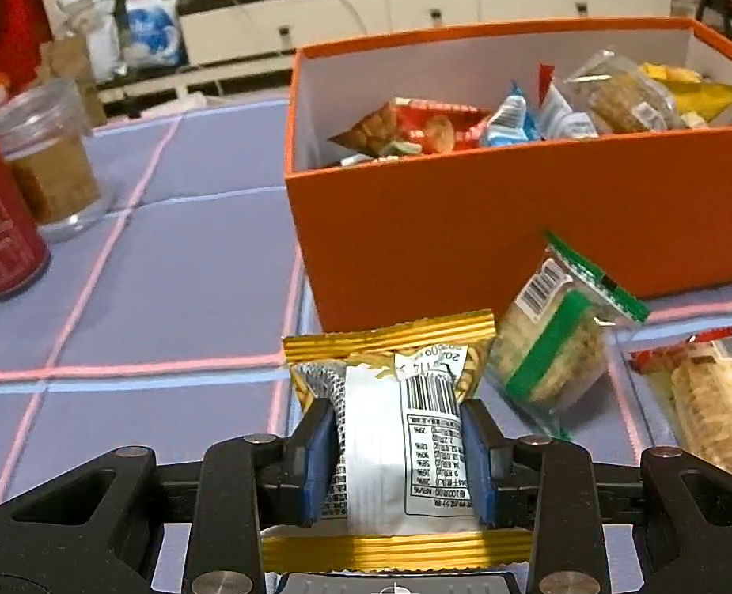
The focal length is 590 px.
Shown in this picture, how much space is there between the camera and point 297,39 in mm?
1476

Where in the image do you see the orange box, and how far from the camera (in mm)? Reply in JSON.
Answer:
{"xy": [557, 208], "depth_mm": 246}

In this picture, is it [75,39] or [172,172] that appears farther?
[75,39]

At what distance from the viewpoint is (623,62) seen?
0.289m

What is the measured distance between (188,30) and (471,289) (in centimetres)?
148.5

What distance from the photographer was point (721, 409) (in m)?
0.210

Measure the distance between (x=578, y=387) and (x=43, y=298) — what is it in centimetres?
34.2

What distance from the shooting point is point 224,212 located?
40.8 cm

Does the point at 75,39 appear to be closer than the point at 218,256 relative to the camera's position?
No

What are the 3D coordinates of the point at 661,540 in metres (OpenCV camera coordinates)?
(0.044, 0.037, 0.076)

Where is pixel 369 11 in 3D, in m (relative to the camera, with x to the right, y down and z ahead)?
(0.003, -0.748, 1.428)

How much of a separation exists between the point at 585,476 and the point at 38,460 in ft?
0.912

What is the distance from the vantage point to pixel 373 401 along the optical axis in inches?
5.78

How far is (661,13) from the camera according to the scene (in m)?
1.377

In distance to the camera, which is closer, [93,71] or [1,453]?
[1,453]

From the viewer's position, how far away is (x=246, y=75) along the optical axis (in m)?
1.535

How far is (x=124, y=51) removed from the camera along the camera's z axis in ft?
4.999

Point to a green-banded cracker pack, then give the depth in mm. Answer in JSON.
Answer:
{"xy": [557, 334], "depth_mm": 232}

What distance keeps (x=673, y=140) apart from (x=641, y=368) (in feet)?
0.351

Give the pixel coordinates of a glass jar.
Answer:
(47, 160)

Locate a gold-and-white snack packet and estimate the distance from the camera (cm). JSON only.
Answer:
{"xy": [394, 414], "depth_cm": 14.4}

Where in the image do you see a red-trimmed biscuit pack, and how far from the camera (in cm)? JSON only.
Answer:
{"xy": [726, 414], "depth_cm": 20.9}

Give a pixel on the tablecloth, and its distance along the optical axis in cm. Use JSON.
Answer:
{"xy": [113, 334], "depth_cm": 33.1}
